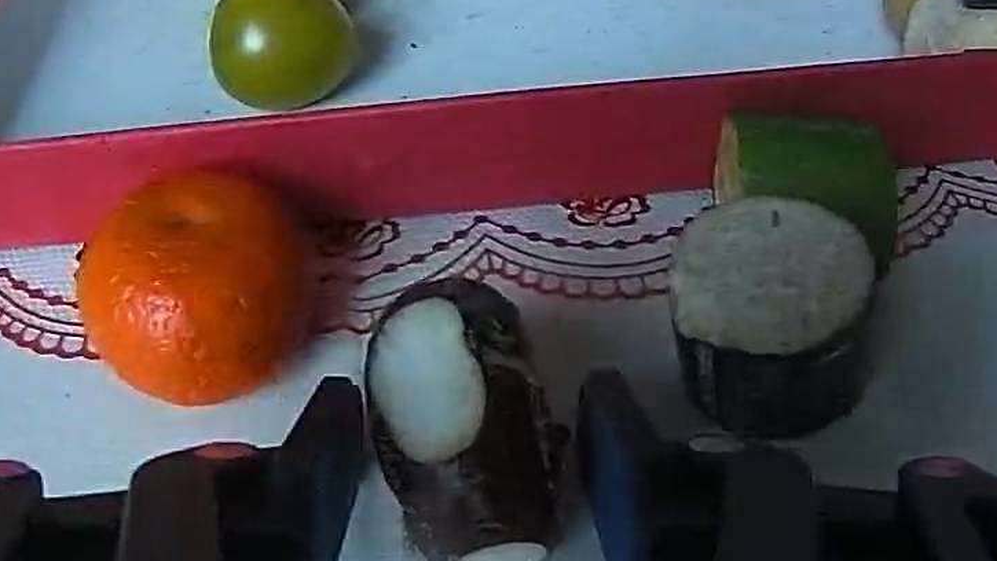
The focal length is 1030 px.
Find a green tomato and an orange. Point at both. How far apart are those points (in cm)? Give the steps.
Green tomato: pixel (285, 39), depth ≈ 23.6 cm
Orange: pixel (193, 286), depth ≈ 16.7 cm
Difference in the image plane ≈ 4.9 cm
Depth difference = 23.6 - 16.7 = 6.9 cm
Straight-line distance = √(difference in the image plane² + depth difference²) = √(4.9² + 6.9²) = 8.5 cm
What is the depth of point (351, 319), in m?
0.20
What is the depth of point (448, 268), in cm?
20.7
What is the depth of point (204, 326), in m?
0.17
